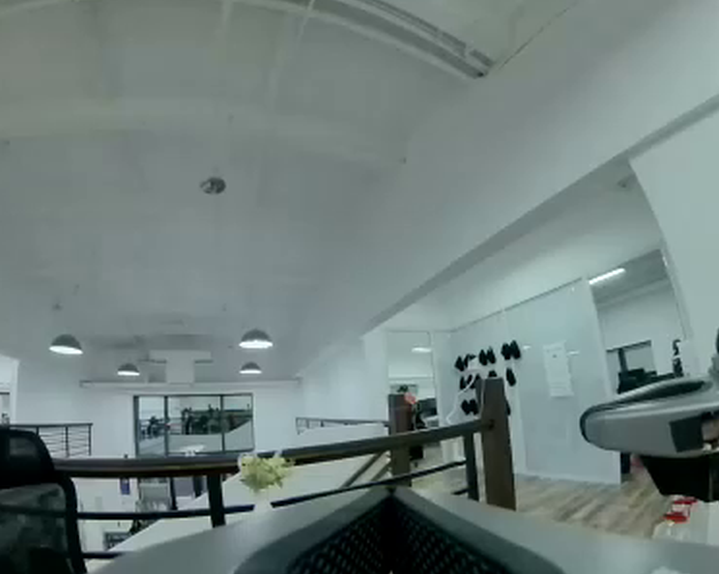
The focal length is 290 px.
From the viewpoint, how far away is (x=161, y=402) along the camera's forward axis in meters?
4.993

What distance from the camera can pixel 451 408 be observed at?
4.273m

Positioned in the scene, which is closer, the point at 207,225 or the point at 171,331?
the point at 207,225

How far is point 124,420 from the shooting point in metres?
4.657

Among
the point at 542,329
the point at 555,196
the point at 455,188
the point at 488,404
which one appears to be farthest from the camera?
the point at 542,329

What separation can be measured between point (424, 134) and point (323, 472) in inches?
132.51

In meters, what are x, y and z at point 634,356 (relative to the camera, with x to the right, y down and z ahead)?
(4.479, 0.906, 3.476)

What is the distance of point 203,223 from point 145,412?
14.107ft

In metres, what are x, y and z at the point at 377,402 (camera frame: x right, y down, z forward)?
(0.235, 1.535, 3.633)

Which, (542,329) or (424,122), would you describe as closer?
(424,122)

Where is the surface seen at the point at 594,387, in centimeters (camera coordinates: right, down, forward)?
(252.6, 97.1, 241.9)

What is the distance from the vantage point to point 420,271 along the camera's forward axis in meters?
2.401

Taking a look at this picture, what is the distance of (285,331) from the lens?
5.685 metres

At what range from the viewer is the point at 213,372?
216.16 inches

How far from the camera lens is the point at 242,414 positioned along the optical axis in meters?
5.095

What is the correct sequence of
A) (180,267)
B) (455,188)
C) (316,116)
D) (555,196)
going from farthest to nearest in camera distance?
(180,267), (316,116), (455,188), (555,196)

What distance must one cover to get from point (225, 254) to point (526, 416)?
179.60 inches

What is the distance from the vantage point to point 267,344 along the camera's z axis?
4375 millimetres

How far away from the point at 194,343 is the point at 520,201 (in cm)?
601.2

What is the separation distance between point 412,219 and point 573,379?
2.522 m

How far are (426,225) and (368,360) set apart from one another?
2.219 meters

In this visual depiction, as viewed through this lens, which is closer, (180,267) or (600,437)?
(600,437)

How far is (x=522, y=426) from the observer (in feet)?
10.383
